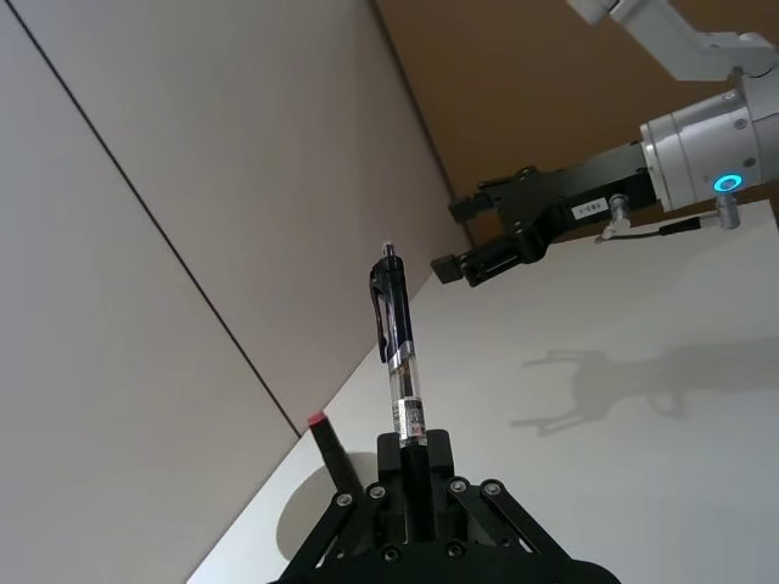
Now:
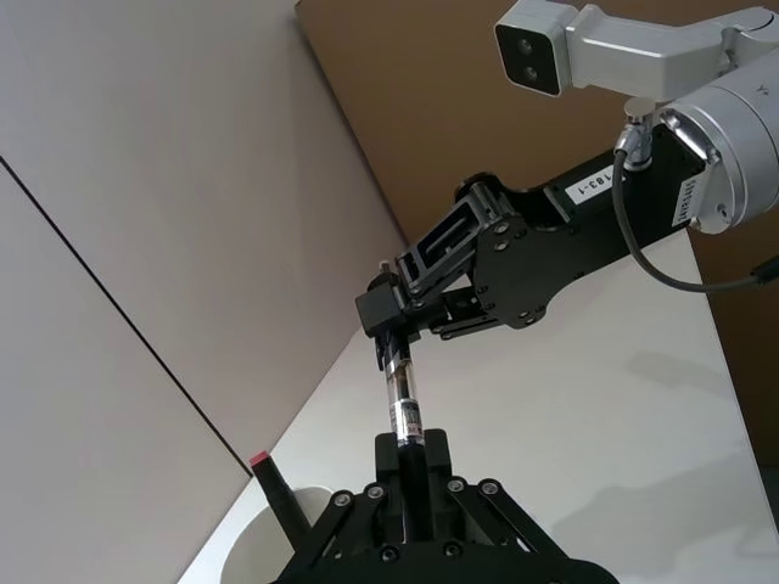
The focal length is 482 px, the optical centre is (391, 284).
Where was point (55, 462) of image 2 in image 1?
[123, 403]
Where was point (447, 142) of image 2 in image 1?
[516, 113]
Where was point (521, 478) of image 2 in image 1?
[576, 463]
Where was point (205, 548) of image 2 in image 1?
[254, 497]
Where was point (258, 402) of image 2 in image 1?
[310, 363]
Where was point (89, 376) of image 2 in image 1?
[156, 325]
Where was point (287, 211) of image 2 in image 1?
[348, 176]
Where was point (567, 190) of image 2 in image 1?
moved
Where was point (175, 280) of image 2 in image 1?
[238, 238]
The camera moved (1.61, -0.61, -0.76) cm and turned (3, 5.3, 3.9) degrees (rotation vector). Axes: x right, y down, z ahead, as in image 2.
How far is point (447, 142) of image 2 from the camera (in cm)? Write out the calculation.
Match in image 1: (516, 113)
Lens distortion: small
Without the rotation = (516, 113) rotated by (-3, -5.3, -3.9) degrees = (457, 137)
Disparity in x = 457 - 447 = 10 px
Pixels from centre = 457 - 391 = 66 px
Depth = (focal length * move right - pixels from centre * move ahead) / disparity = (482 * 1.61 - 66 * (-0.76)) / 10 = (776.02 - (-50.16)) / 10 = 826.18 / 10 = 82.6 cm
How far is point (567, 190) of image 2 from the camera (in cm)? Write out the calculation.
Match in image 1: it moved, so can't triangulate
Depth by eye ≈ 17.9 cm
